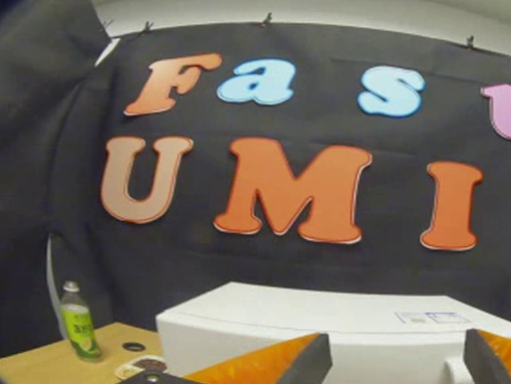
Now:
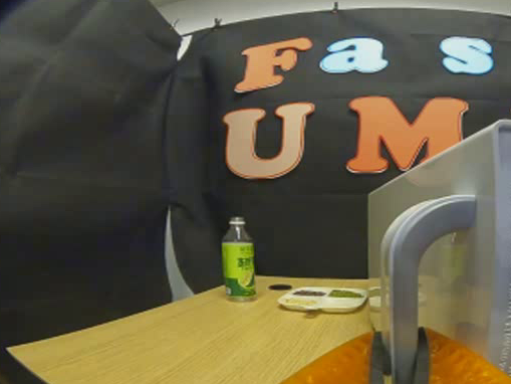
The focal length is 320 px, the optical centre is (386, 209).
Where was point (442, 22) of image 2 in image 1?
[377, 47]
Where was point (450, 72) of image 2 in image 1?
[363, 112]
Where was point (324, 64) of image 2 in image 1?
[222, 90]
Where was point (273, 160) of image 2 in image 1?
[143, 202]
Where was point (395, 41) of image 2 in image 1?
[311, 67]
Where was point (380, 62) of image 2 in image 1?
[284, 93]
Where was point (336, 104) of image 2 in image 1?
[218, 142]
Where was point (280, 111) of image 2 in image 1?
[158, 144]
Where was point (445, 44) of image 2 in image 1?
[368, 75]
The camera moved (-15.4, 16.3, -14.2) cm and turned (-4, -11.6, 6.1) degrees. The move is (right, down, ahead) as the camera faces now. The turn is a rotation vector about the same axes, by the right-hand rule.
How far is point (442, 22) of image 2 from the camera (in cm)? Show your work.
Match in image 1: (377, 47)
Lens distortion: too large to triangulate
Estimated depth ≈ 102.0 cm
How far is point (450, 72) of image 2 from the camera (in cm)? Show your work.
Match in image 1: (363, 112)
Lens distortion: too large to triangulate
Estimated depth ≈ 96.0 cm
